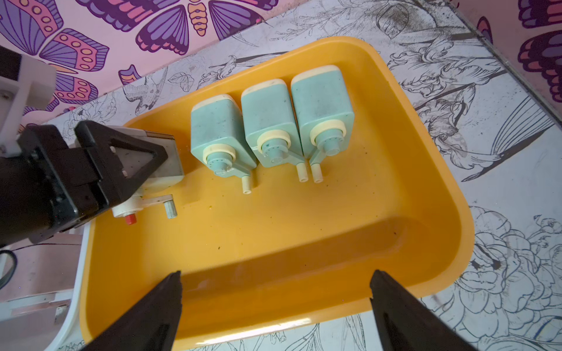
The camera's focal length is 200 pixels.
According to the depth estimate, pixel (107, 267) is 21.8 centimeters from the camera.
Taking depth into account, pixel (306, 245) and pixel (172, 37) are 44.7 centimeters apart.
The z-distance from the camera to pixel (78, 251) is 24.4 centimeters.
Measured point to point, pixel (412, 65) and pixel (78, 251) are 48.9 centimeters apart.
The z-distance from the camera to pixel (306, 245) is 22.6 centimeters.
